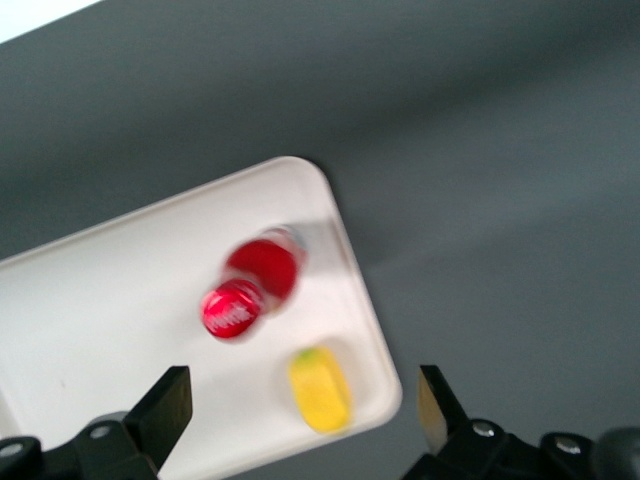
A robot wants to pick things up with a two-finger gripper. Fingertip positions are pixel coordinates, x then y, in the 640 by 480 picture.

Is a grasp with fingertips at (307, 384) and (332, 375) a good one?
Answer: No

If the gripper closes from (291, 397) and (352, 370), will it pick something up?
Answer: Yes

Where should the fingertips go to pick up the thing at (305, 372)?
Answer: [[287, 392], [352, 367]]

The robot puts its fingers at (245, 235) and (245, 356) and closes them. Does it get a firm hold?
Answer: Yes

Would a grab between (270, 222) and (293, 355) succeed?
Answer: No

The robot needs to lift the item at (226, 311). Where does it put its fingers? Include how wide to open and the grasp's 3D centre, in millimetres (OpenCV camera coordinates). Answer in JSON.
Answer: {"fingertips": [[213, 247], [292, 324]], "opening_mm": 64, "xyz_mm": [-41, 27, 222]}

